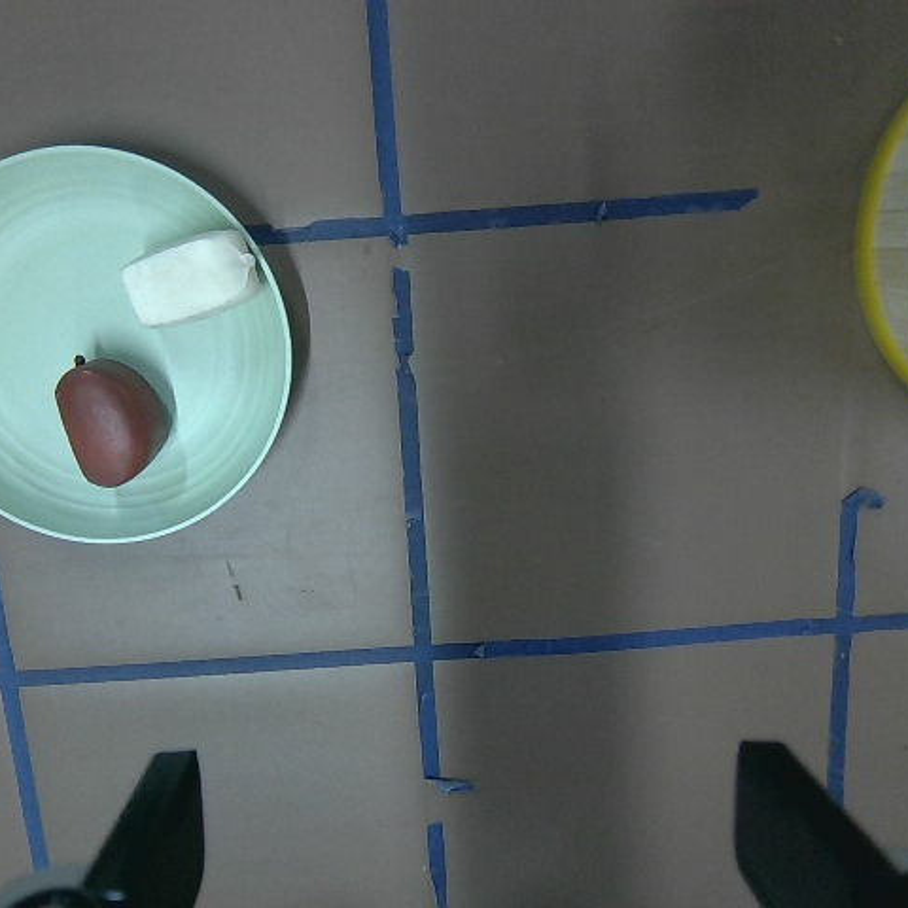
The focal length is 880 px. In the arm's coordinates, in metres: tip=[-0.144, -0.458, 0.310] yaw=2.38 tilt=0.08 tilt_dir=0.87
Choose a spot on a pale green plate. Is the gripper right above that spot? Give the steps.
Pale green plate: pixel (8, 284)
Where the gripper would land: (418, 451)
Gap right in the image ≈ -0.210 m
Gap up in the image ≈ 0.094 m
Image right, in the arm's axes = (cos(yaw), sin(yaw)) = (cos(2.38), sin(2.38)) = (-0.724, 0.690)
Image up, in the arm's axes = (-sin(yaw), cos(yaw)) = (-0.690, -0.724)
Move = gap right × image right + gap up × image up = -0.210 × (-0.724, 0.690) + 0.094 × (-0.690, -0.724) = (0.087, -0.213) m
New position = tip + move = (-0.144, -0.458) + (0.087, -0.213) = (-0.057, -0.671) m
Length of the move = √(0.087² + (-0.213)²) = 0.230 m
Lined up (within 0.02 m)? 0.230 ≥ 0.02, so no
